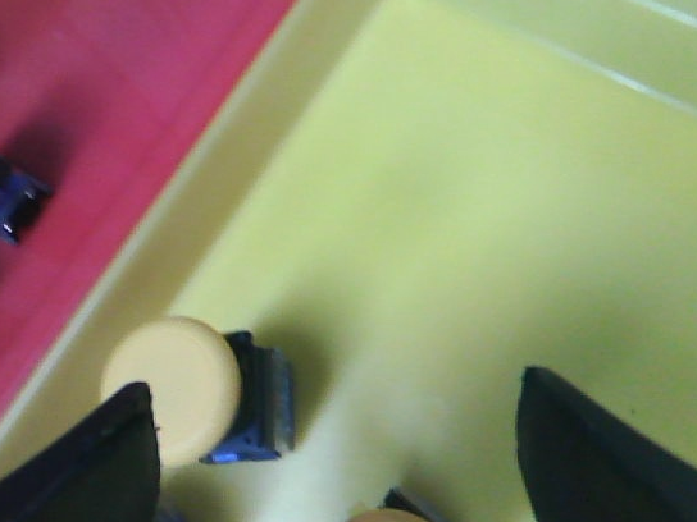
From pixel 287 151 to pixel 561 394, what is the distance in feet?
0.626

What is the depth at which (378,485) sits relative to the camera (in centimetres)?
22.7

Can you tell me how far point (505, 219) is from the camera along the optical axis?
9.69 inches

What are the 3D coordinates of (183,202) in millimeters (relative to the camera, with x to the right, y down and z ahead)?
(-64, -23, 244)

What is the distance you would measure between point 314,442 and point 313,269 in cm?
6.7

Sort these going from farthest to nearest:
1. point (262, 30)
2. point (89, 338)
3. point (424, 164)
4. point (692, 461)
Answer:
point (262, 30) > point (424, 164) > point (89, 338) > point (692, 461)

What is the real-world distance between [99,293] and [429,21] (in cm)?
18.0

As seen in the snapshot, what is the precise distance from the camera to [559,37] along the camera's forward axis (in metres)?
0.258

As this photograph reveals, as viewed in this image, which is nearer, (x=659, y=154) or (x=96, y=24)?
(x=659, y=154)

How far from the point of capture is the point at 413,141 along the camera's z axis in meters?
0.263

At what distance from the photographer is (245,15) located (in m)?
0.291

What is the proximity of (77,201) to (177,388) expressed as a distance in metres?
0.148

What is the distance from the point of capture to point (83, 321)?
0.764 ft

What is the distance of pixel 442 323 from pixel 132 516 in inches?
6.11

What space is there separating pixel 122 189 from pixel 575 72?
0.198 m

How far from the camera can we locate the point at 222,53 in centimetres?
28.8

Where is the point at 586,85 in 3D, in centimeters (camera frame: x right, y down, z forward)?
(9.5, -7.1, 25.6)

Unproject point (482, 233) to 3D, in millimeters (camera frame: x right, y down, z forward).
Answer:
(52, -11, 246)

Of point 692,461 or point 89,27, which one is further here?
point 89,27

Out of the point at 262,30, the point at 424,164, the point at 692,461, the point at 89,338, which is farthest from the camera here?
the point at 262,30

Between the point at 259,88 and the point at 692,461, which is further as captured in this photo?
the point at 259,88

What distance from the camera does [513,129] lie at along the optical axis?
256 mm

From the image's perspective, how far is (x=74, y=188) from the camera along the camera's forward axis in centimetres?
28.2
